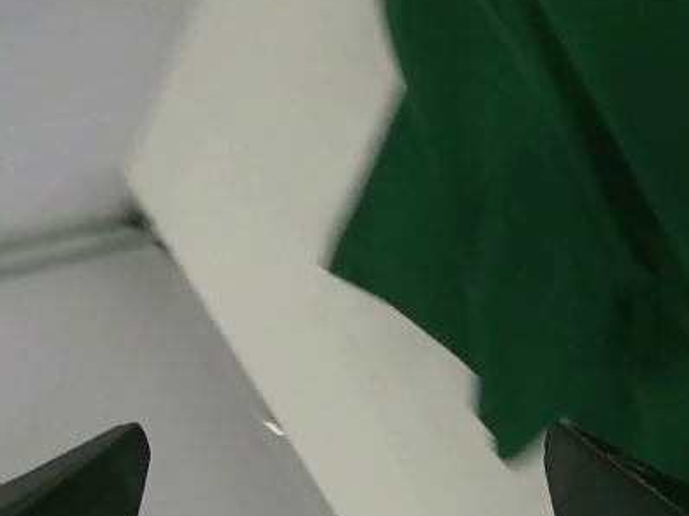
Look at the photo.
Looking down the gripper's axis, how far ahead of the tips is the green cloth near (x=629, y=199)? (Unit: cm) Leave out the unit.

14.0

Must the jaws be moved left so they line up with the green cloth near (x=629, y=199)? Reply YES or NO.

NO.

